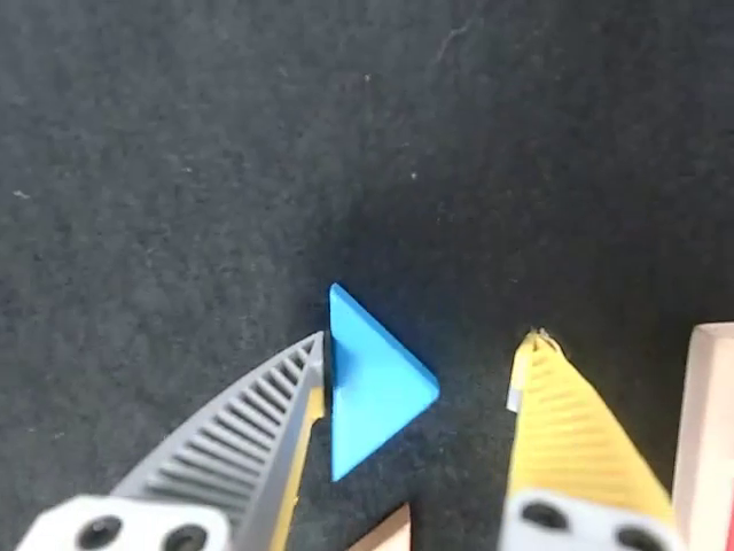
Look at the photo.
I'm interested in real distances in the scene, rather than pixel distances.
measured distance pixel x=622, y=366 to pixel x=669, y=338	11 mm.
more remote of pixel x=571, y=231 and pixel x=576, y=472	Pixel x=571, y=231.
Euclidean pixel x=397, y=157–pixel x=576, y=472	61 mm.
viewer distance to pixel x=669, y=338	109 mm.
